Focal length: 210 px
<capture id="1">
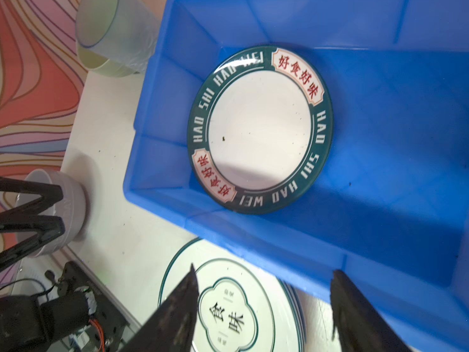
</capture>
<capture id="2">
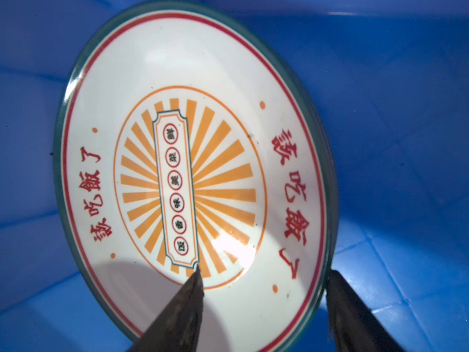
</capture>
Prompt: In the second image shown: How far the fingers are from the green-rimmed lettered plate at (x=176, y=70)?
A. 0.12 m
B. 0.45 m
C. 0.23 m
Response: A. 0.12 m

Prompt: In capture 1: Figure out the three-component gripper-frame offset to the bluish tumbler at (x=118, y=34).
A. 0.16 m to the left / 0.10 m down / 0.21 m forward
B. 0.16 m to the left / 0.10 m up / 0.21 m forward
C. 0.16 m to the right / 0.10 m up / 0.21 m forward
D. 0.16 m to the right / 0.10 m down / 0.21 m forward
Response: B. 0.16 m to the left / 0.10 m up / 0.21 m forward

